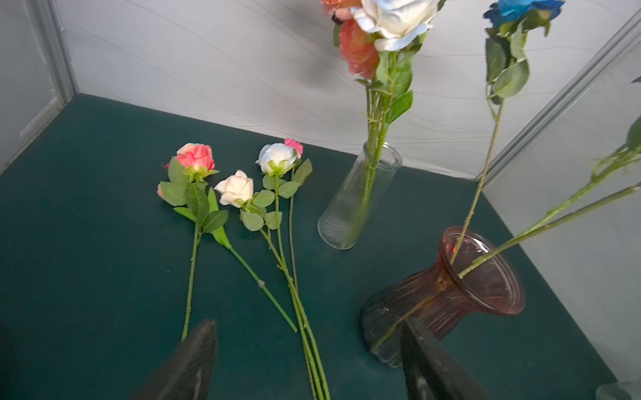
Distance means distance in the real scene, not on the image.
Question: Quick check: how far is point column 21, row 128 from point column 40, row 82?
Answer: About 3.7 inches

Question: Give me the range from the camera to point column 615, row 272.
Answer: About 23.8 inches

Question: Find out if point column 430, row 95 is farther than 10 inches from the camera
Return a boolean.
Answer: True

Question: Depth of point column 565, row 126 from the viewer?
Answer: About 28.2 inches

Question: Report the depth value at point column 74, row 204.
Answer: About 15.4 inches

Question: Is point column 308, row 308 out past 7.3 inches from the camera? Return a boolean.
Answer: True

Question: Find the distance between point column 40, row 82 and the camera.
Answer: About 18.2 inches

